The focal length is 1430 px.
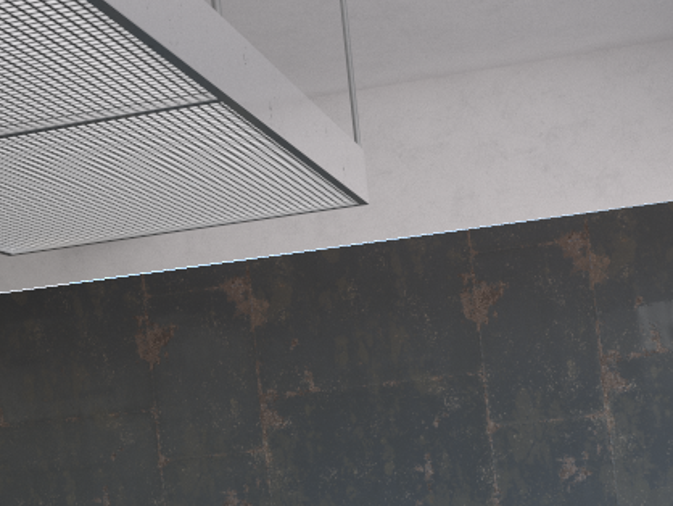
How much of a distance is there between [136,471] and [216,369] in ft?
2.36

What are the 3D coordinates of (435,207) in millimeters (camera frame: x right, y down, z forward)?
(515, -234, 7522)

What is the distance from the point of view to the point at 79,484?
7770 millimetres

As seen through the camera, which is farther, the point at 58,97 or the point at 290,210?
the point at 290,210

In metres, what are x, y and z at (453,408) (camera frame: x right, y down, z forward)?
(0.60, 0.81, 7.37)

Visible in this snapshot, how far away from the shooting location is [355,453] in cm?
746

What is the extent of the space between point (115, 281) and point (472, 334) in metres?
2.00

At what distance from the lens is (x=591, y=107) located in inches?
292

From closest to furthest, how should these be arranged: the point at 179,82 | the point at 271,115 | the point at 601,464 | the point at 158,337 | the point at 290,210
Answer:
the point at 179,82 → the point at 271,115 → the point at 290,210 → the point at 601,464 → the point at 158,337

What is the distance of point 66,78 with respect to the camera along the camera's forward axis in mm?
3188

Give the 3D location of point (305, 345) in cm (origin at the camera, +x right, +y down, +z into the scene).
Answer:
(-17, 49, 759)

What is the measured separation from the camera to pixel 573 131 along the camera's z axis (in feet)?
24.3

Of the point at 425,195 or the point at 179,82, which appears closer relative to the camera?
the point at 179,82

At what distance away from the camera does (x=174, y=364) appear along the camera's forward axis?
7.74 meters

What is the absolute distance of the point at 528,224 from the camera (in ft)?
24.3

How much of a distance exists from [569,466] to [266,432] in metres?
1.60

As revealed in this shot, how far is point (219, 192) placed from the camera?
4.64 metres

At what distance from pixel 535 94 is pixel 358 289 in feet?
4.43

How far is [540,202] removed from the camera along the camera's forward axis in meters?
7.40

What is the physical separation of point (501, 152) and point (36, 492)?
3140mm

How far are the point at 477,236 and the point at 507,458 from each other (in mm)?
1158

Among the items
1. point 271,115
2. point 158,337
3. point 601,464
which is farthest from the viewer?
point 158,337

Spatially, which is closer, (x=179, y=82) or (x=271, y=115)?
(x=179, y=82)
